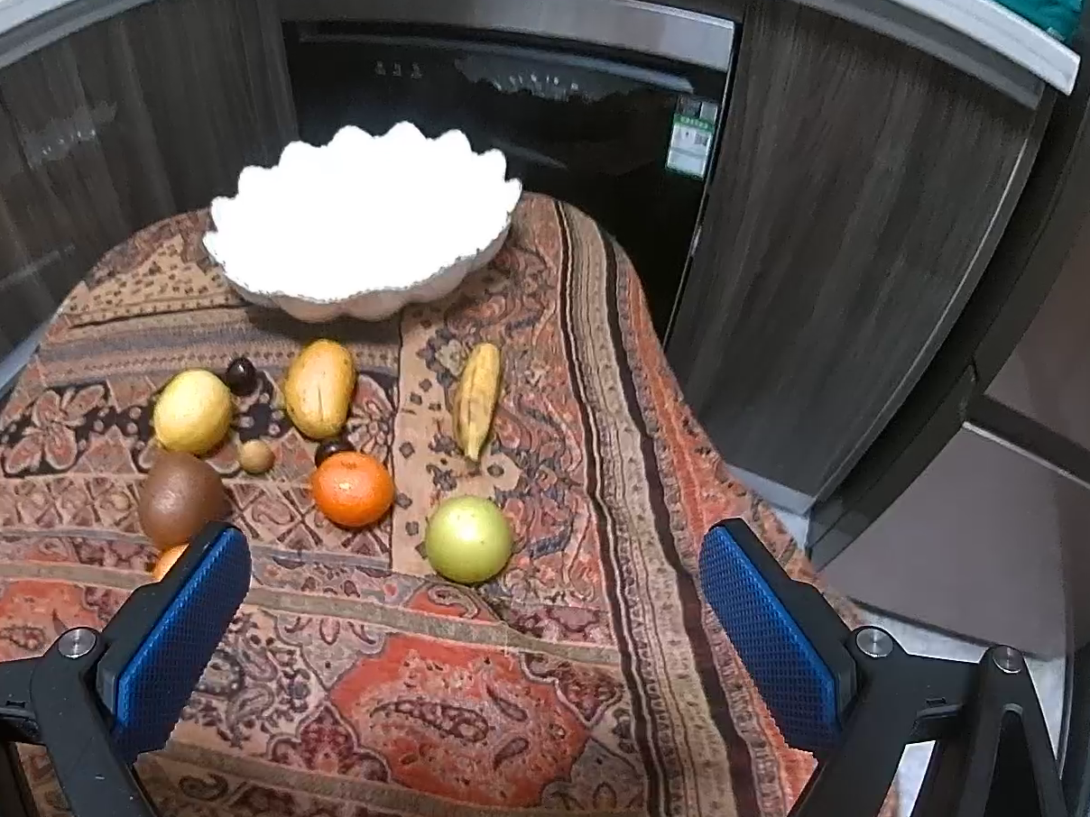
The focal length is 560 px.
Input: Compared to 60 millimeters, is the green apple located at (467, 532) wider? Return a boolean.
Output: False
Input: Which has the larger distance to the camera, the dark small fruit located at (242, 373) or the green apple located at (467, 532)?
Output: I think the dark small fruit.
Input: Between the small banana located at (477, 390) and the white wavy-edged bowl located at (363, 227), which is further from where the shot was taken?
Output: The white wavy-edged bowl is further.
